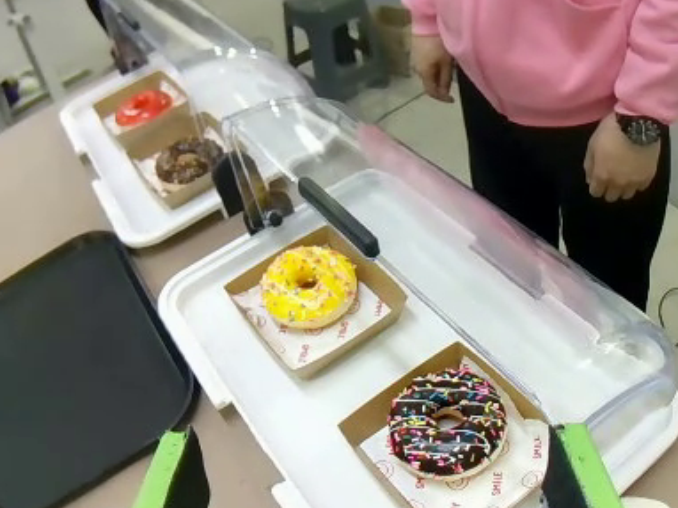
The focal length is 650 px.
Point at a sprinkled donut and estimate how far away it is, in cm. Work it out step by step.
Position in the image: (437, 452)
Opposite edges: (390, 442), (504, 409)
Apparent size = √((504 − 390)² + (442 − 409)²) = 119 px
True size ≈ 9.4 cm
Depth = focal length × true size / apparent size = 650 × 9.4 / 119 = 51.3 cm
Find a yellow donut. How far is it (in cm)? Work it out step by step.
Position in the image: (311, 279)
Opposite edges: (261, 287), (355, 287)
Apparent size = 355 − 261 = 94 px
True size ≈ 9.1 cm
Depth = focal length × true size / apparent size = 650 × 9.1 / 94 = 62.9 cm
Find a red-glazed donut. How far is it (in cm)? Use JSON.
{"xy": [141, 109], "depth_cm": 94.8}
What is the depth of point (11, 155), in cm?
102.1
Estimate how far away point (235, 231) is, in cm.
78.7
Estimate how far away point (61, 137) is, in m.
1.021
